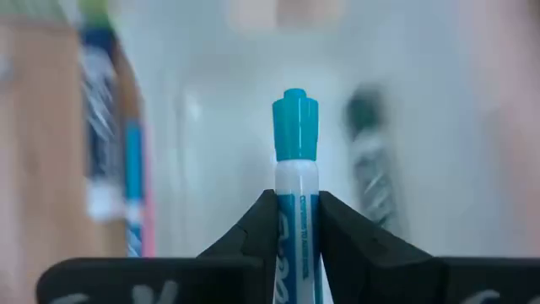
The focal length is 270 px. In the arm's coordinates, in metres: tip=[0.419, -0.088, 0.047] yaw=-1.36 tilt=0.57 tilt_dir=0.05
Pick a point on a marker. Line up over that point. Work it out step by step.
Marker: at (295, 182)
Going straight down, the gripper lands at: (297, 199)
Offset right in the image ≈ -0.004 m
Offset up in the image ≈ 0.004 m
Image right, in the arm's axes = (cos(yaw), sin(yaw)) = (cos(-1.36), sin(-1.36)) = (0.209, -0.978)
Image up, in the arm's axes = (-sin(yaw), cos(yaw)) = (0.978, 0.209)
Move = offset right × image right + offset up × image up = -0.004 × (0.209, -0.978) + 0.004 × (0.978, 0.209) = (0.003, 0.005) m
New position = tip + move = (0.419, -0.088) + (0.003, 0.005) = (0.422, -0.083) m
Length of the move = √(0.003² + 0.005²) = 0.006 m
Lined up to begin with (within 0.02 m)? 0.006 < 0.02, so yes
